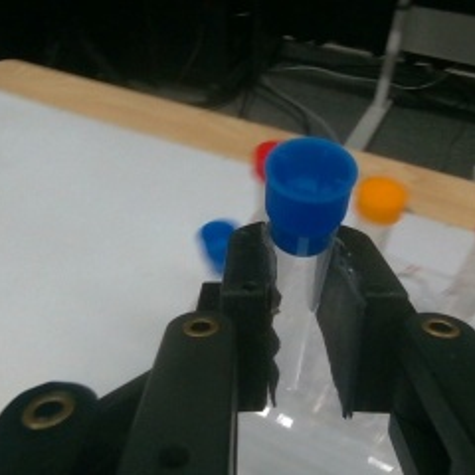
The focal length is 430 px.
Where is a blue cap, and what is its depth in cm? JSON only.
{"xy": [309, 165], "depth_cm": 6.4}
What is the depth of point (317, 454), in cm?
22.1
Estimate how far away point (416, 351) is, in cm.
6.6
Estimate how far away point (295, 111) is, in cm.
167.6
